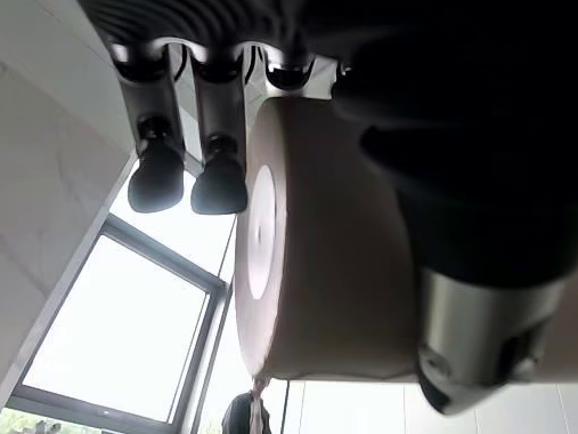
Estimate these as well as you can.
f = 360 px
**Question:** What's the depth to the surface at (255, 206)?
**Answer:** About 11.2 centimeters

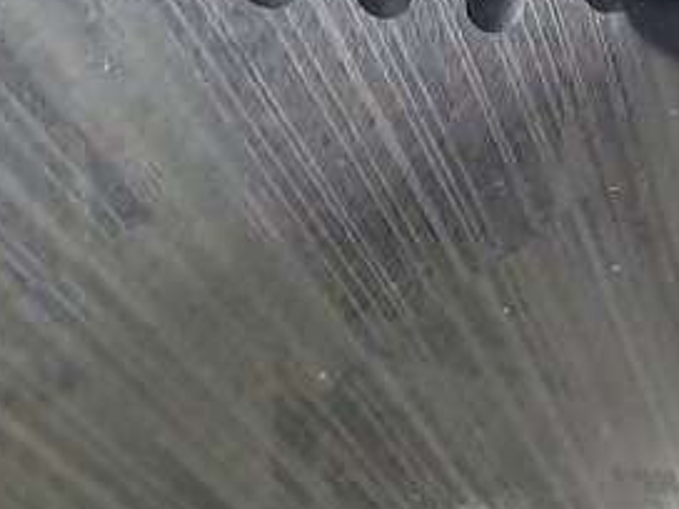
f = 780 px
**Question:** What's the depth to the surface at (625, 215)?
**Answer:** About 93.9 centimeters

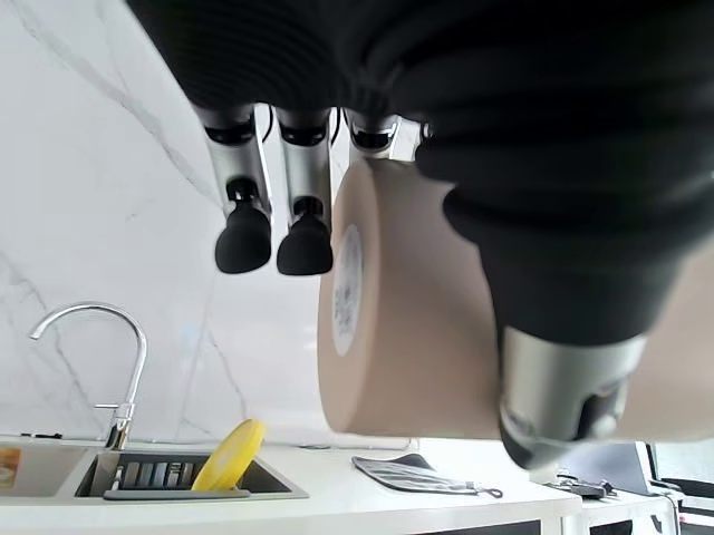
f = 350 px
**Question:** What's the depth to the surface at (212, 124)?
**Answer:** About 10.4 centimeters

